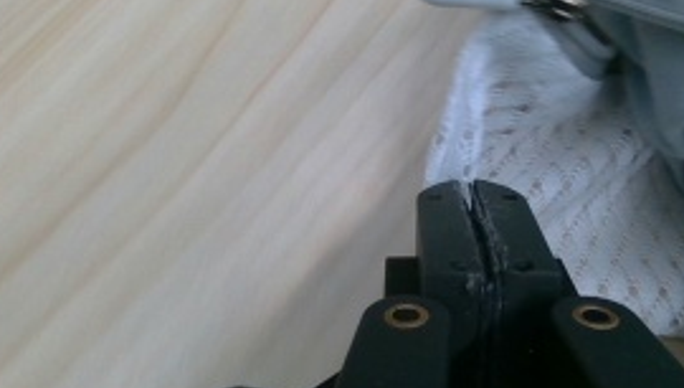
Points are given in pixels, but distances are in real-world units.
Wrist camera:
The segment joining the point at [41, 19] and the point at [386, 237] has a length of 103 mm.
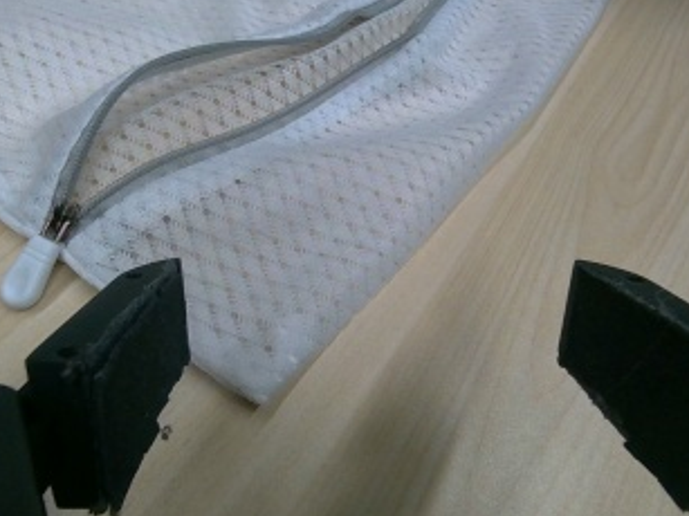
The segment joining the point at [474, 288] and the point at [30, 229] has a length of 131 mm.
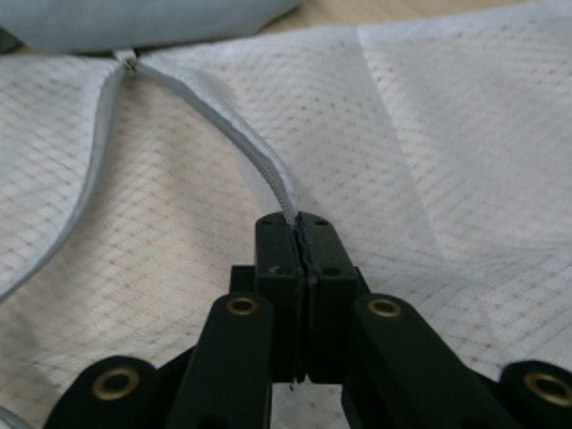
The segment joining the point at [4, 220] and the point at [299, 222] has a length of 120 mm.
